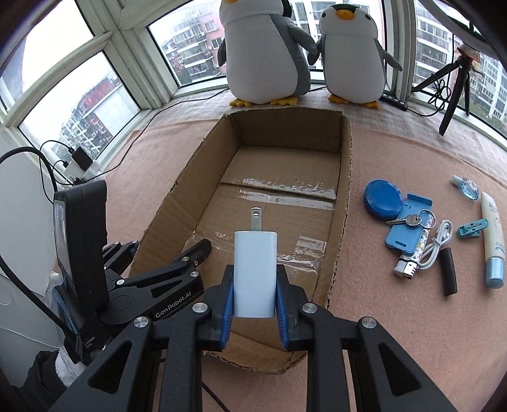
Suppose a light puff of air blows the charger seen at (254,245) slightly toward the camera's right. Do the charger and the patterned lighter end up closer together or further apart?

closer together

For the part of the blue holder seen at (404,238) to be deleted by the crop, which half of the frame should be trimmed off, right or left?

right

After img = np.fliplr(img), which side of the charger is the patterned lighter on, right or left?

left

